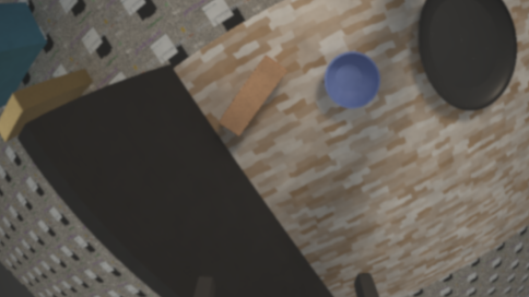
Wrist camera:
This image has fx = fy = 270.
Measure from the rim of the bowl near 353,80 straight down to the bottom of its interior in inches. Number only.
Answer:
1
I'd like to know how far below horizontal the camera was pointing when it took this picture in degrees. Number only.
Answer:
67
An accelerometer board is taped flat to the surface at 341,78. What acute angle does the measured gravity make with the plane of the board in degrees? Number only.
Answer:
88
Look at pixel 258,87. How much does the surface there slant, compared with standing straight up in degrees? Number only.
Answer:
90
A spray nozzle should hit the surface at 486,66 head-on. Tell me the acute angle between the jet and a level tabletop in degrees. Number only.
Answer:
90
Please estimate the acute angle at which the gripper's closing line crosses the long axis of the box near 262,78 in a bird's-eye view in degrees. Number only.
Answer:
55
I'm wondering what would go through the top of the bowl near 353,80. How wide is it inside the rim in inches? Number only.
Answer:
3
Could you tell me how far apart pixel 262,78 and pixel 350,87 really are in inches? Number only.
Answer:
6
